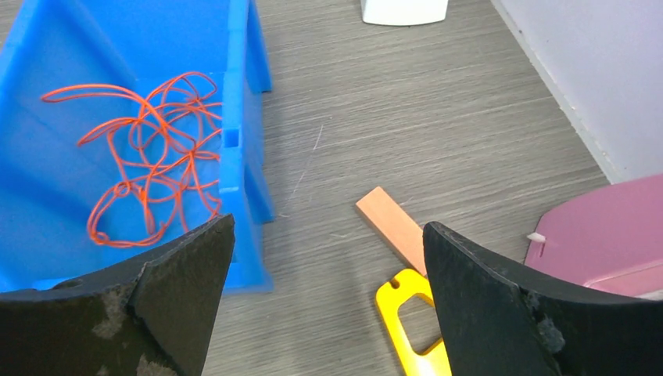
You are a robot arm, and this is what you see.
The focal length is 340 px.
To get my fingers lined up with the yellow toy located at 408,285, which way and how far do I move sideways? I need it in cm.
5.6 centimeters to the right
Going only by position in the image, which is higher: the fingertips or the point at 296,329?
the fingertips
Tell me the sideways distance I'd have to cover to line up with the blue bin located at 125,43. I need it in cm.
18.6 centimeters to the left
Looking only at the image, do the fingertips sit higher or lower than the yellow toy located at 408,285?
higher
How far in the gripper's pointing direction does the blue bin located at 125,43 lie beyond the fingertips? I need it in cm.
21.1 centimeters
